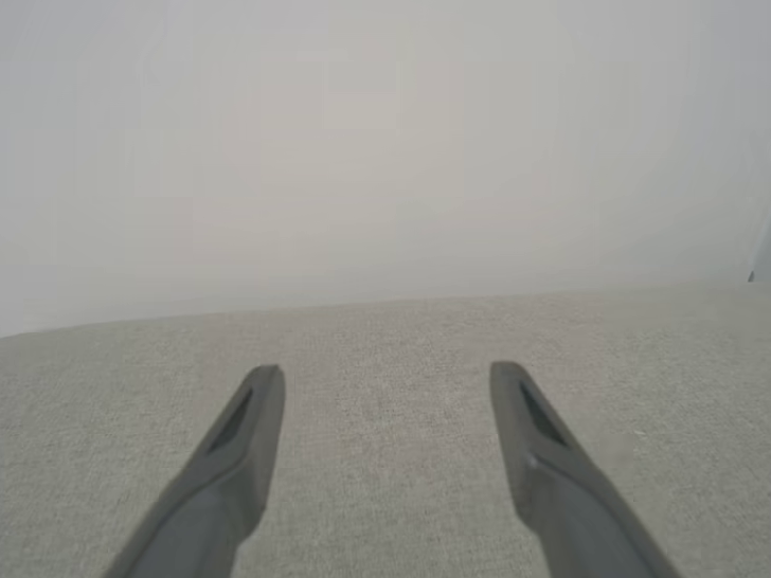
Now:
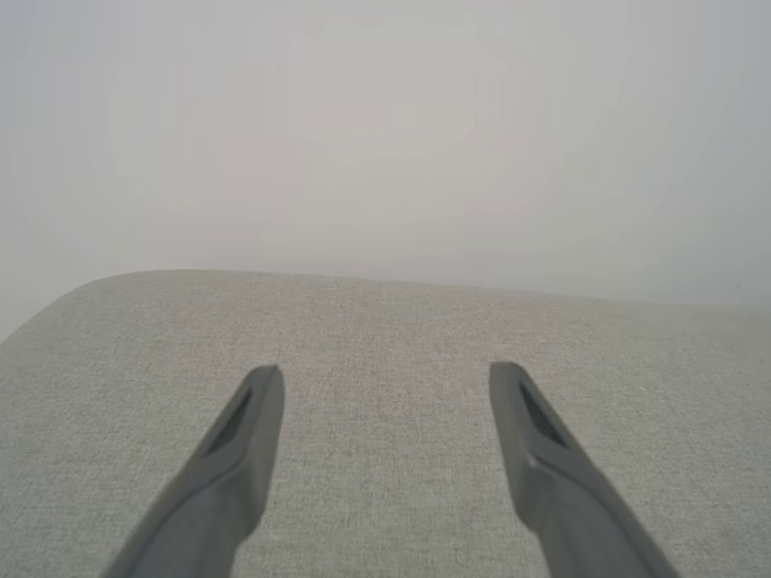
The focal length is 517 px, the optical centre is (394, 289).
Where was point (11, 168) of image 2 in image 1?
out of view
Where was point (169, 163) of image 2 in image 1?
[19, 193]
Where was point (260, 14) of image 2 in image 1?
out of view
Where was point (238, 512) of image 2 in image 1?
on the gripper
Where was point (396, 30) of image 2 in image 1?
out of view
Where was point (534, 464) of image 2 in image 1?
on the gripper
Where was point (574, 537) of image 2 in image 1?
on the gripper
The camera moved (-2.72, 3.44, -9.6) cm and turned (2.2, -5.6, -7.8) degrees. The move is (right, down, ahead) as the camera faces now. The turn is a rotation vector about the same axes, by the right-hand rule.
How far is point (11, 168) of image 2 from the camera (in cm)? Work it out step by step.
Same point in image 1: out of view, so can't triangulate
Estimated depth ~ 63.5 cm
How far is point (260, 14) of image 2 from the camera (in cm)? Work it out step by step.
Same point in image 1: out of view, so can't triangulate
Estimated depth ~ 55.7 cm
